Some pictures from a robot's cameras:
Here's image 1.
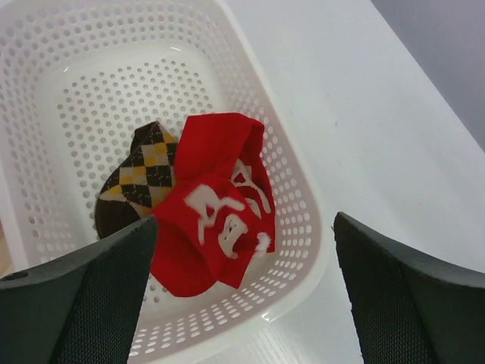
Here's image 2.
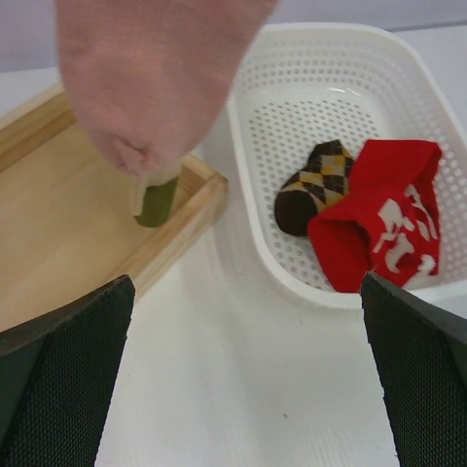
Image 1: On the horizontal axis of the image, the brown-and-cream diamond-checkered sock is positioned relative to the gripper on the left.
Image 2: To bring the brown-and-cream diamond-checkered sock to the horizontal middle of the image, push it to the left.
